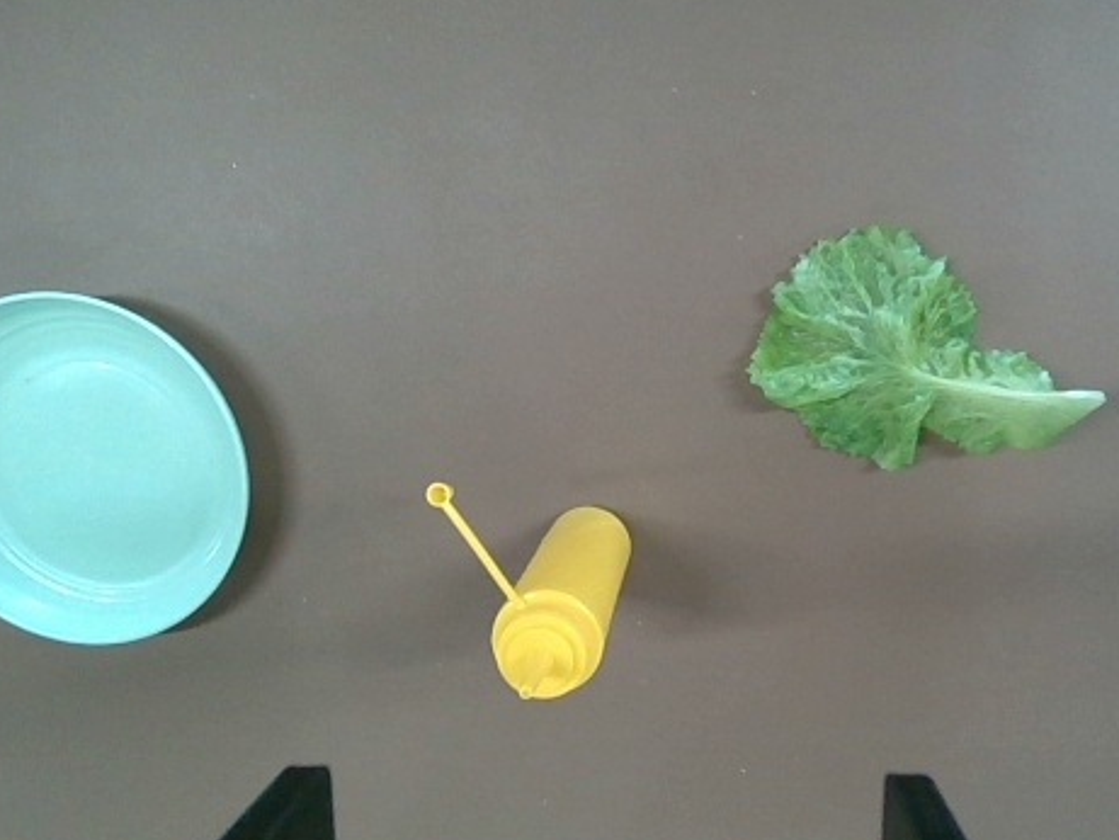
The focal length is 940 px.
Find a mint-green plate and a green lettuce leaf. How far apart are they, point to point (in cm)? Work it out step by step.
Mint-green plate: at (71, 460), depth ≈ 53.2 cm
Green lettuce leaf: at (870, 353), depth ≈ 48.9 cm
Offset in the image plane ≈ 45.0 cm
Depth offset = 53.2 − 48.9 = 4.3 cm
Straight-line distance = √(offset in the image plane² + depth offset²) = √(45.0² + 4.3²) = 45.2 cm
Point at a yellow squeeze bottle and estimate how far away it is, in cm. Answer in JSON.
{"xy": [552, 625], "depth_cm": 38.5}
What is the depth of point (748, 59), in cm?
47.7
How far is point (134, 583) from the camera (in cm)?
54.3
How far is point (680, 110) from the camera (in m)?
0.48
